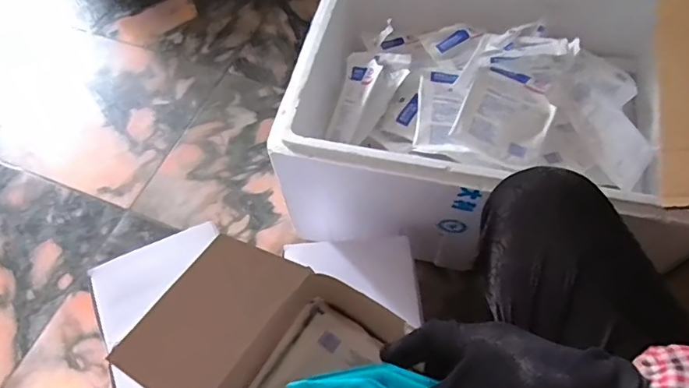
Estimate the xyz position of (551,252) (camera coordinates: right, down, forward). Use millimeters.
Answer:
(184, 52, 439)

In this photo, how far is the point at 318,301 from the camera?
0.61 meters

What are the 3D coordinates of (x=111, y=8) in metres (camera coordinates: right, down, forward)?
(-0.596, -0.475, 1.261)

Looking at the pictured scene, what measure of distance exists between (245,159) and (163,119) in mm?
213

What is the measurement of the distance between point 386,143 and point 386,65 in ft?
0.43

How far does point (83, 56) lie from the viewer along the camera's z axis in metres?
1.19

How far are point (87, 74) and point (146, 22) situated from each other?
19.5 centimetres

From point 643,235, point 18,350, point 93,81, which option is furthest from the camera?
point 93,81

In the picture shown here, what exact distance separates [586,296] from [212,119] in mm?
844

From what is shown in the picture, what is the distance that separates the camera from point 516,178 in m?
0.48

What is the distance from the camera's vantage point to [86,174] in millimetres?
1012

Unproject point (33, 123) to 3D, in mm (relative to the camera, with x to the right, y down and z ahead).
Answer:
(-686, -155, 1088)

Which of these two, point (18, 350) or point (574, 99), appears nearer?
point (574, 99)

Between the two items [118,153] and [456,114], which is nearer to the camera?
[456,114]

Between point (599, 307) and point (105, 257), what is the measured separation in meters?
0.84

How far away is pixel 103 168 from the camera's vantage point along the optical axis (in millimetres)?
1017

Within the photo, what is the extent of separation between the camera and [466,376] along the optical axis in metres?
0.33

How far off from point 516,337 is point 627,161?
49.3 centimetres

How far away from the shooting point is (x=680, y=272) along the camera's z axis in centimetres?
67.0

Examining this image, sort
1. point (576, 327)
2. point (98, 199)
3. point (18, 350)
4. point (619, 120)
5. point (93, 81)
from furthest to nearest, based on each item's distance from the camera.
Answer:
point (93, 81)
point (98, 199)
point (18, 350)
point (619, 120)
point (576, 327)

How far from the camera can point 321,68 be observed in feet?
2.55

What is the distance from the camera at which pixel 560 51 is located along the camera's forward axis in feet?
2.35
